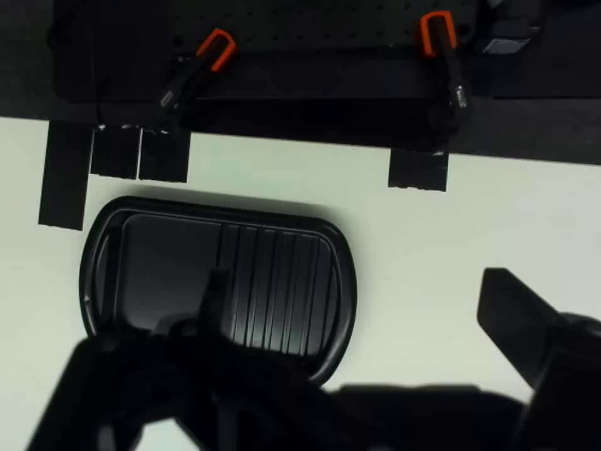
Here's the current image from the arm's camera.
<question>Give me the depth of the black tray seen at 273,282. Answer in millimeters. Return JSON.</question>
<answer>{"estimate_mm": 430}</answer>
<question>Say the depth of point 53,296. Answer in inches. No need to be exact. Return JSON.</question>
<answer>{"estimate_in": 18}</answer>
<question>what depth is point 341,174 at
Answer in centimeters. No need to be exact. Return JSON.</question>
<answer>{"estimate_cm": 43}</answer>
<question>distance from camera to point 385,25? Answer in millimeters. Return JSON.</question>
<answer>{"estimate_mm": 448}</answer>
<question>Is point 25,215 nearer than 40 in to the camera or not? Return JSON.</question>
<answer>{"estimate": true}</answer>
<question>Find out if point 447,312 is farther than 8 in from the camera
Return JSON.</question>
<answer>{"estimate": true}</answer>
